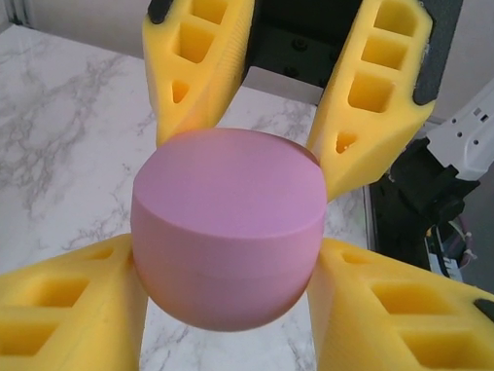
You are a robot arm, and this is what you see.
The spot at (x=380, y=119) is 36.8 centimetres above the tabletop.
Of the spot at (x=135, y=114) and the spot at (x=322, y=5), the spot at (x=322, y=5) is higher.
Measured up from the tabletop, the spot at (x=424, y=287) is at 36.4 centimetres.
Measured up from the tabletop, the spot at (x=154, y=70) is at 36.2 centimetres.
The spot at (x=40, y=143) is 0.0 centimetres above the tabletop.
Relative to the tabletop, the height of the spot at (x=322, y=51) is 34.9 centimetres.
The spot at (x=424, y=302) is 36.3 centimetres above the tabletop.
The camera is 42.1 centimetres above the tabletop.
